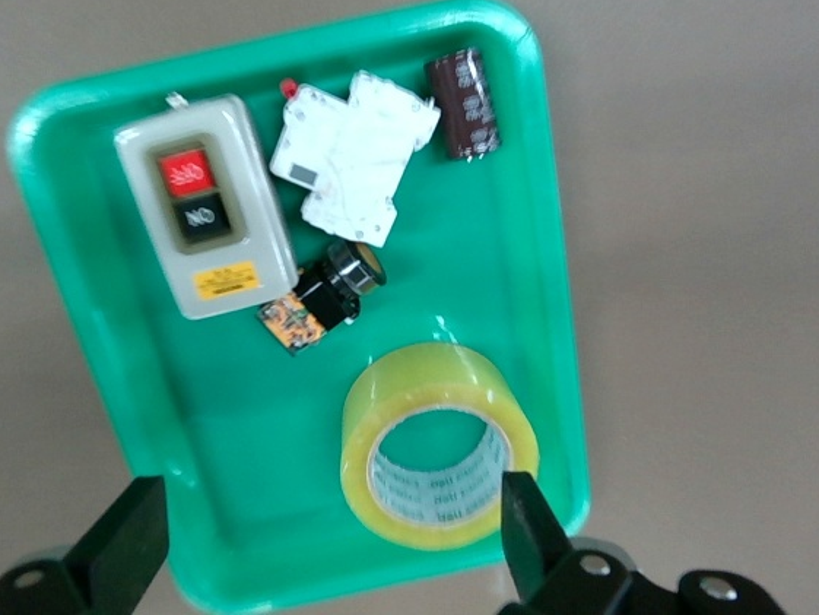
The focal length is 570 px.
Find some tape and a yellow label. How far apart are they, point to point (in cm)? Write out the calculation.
Tape: pixel (444, 509), depth ≈ 33.9 cm
Yellow label: pixel (237, 278), depth ≈ 27.2 cm
Difference across the image ≈ 17.7 cm
Depth difference = 33.9 - 27.2 = 6.7 cm
Total distance = sqrt(difference across the image^2 + depth difference^2) = sqrt(17.7^2 + 6.7^2) = 18.9 cm
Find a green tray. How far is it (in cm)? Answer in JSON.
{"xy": [224, 414], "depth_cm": 34.8}
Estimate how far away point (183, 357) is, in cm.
33.5
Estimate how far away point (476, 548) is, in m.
0.360
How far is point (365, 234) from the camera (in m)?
0.284
